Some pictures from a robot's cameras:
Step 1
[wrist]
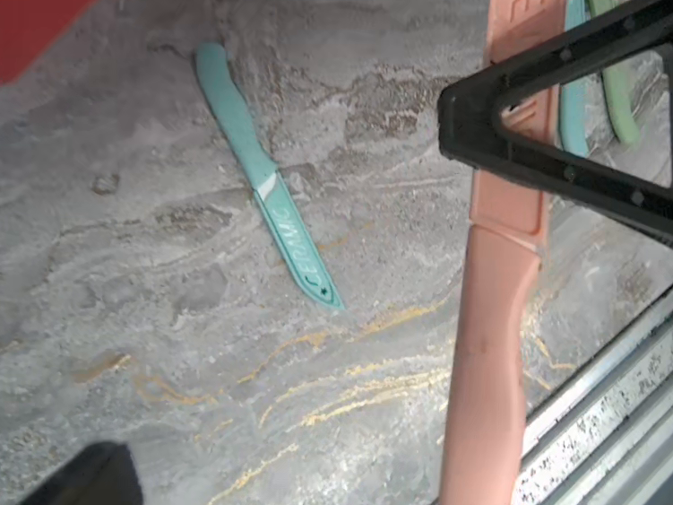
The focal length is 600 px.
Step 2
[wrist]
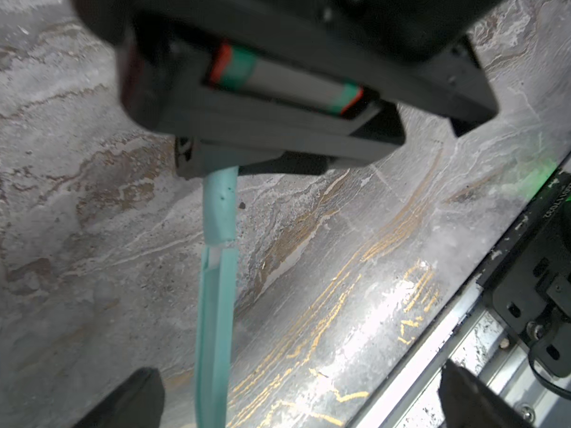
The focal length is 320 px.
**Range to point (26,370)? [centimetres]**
19.7 centimetres

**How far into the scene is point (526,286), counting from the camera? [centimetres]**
20.4 centimetres

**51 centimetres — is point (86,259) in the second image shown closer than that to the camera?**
Yep

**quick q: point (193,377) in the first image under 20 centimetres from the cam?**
Nope

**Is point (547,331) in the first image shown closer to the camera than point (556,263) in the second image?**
Nope

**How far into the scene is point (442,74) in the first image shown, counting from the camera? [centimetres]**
39.3 centimetres

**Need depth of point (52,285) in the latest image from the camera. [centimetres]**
20.4 centimetres

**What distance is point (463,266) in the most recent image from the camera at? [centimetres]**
21.4 centimetres

